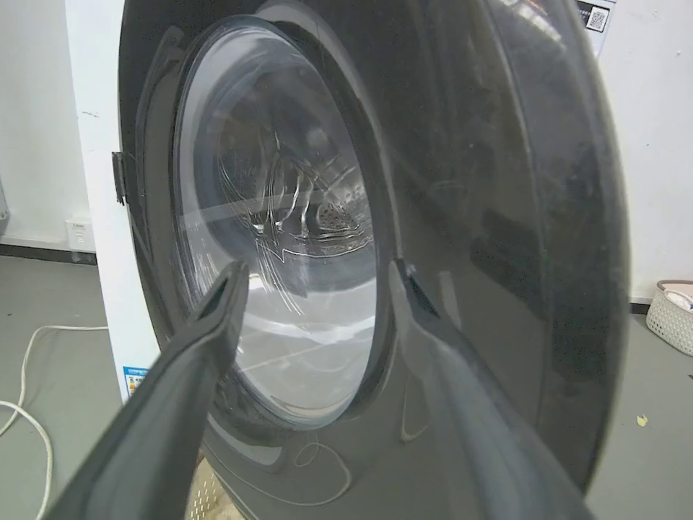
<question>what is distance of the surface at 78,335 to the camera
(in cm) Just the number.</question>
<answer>80.1</answer>
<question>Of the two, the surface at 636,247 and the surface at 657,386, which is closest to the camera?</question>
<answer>surface at 657,386</answer>
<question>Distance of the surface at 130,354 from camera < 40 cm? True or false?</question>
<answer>false</answer>
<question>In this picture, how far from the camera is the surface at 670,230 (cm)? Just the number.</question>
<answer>113.2</answer>
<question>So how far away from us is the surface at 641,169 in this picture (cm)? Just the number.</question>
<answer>103.3</answer>
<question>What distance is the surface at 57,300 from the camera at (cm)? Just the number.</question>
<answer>90.1</answer>
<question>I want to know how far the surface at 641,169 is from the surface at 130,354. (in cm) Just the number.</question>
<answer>136.5</answer>
